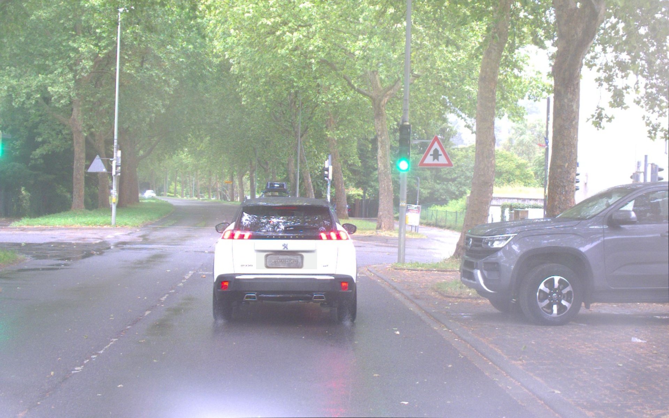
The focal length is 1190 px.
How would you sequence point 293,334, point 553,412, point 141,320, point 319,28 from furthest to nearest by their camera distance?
point 319,28 > point 141,320 > point 293,334 > point 553,412

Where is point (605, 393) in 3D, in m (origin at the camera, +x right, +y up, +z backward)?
(2.19, -1.51, -9.57)

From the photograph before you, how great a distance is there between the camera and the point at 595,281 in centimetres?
1475

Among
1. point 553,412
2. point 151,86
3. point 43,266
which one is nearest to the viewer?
point 553,412

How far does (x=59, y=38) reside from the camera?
5607cm

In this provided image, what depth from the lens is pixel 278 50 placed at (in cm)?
4820

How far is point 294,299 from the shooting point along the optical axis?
13870 millimetres

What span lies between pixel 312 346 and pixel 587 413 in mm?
4057

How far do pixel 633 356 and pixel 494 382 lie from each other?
8.28 ft

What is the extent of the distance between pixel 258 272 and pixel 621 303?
14.9 ft

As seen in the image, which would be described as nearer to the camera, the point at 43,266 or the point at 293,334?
the point at 293,334

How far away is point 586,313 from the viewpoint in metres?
14.6

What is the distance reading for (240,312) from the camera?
45.5 ft

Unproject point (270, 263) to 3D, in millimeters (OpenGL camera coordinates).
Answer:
(-720, -679, -13835)

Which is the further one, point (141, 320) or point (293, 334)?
point (141, 320)

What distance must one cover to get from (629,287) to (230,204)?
5.03 meters

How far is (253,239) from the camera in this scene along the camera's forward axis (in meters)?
13.9

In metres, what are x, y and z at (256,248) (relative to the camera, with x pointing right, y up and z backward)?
(-0.87, -0.51, -13.85)

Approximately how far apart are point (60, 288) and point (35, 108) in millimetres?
49214

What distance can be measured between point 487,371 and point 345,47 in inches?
1521

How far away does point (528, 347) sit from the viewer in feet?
41.0

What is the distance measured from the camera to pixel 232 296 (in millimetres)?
13853

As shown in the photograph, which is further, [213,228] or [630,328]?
[630,328]
